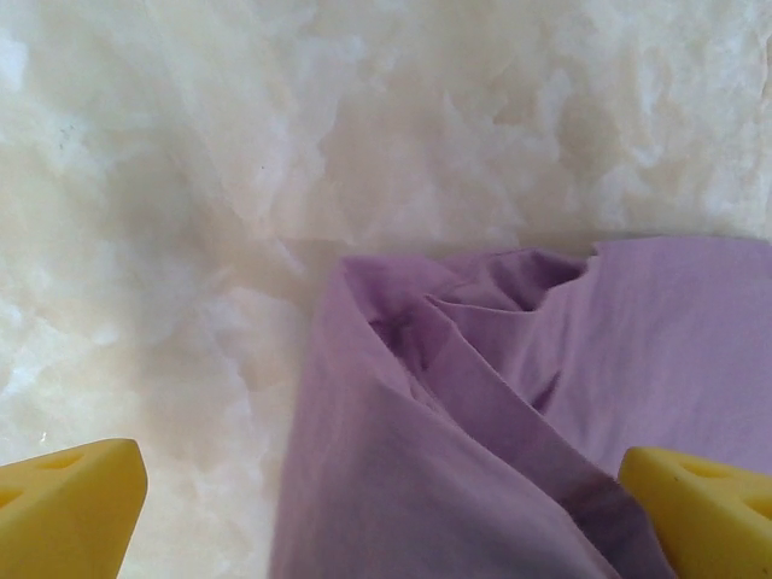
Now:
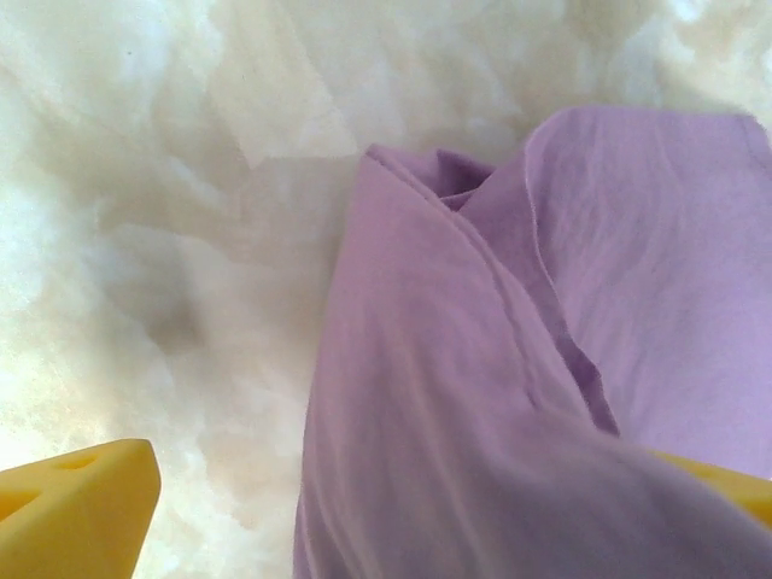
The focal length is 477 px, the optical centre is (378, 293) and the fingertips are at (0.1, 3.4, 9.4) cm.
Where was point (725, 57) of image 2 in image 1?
[673, 193]
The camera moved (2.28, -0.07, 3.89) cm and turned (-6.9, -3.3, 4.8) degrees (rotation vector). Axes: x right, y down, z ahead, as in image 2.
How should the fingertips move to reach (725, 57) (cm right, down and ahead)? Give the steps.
Same point in image 1: (673, 193)
Lens distortion: small
Without the rotation = (673, 193) rotated by (6.9, 3.3, -4.8) degrees = (712, 98)
Parallax in y = 98 − 57 = 41 px
Pixels from centre = 98 − 293 = -195 px
Depth = (focal length × move down − pixels from centre × move ahead) / parallax = (477 × (-0.07) − (-195) × 3.89) / 41 = (-33.39 − (-758.55)) / 41 = 725.16 / 41 = 17.7 cm
Right of the camera ≈ 13.1 cm
Down from the camera ≈ -8.9 cm
From the fingertips = (right, down, depth) − fingertips = (13.1, -8.9, 17.7) − (0.1, 3.4, 9.4) = (13.0, -12.3, 8.3) cm
Would closing now pinch that exact spot? no
